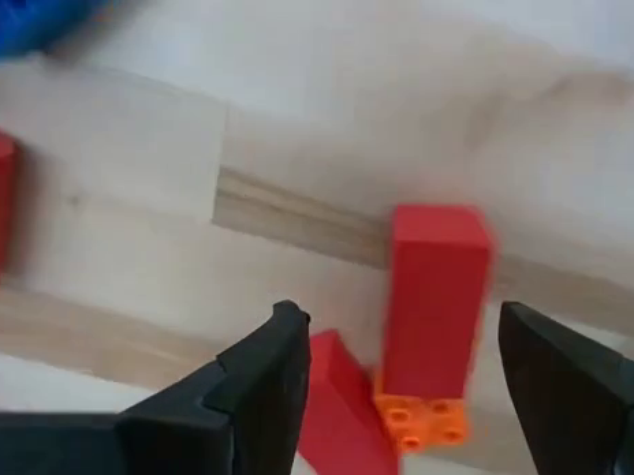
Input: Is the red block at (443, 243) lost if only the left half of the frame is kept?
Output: yes
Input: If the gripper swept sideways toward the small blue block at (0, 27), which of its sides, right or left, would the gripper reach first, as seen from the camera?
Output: right
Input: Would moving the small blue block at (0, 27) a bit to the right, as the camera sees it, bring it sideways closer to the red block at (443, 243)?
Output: yes
